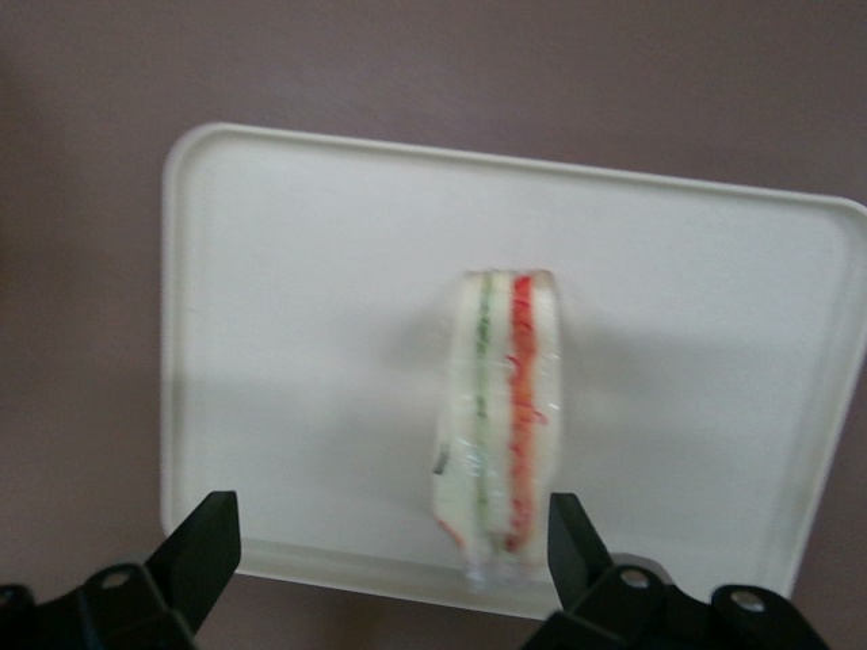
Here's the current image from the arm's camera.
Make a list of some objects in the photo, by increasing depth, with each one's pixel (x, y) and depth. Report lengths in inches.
1. wrapped sandwich: [499, 424]; 9.6 in
2. white tray: [714, 335]; 11.3 in

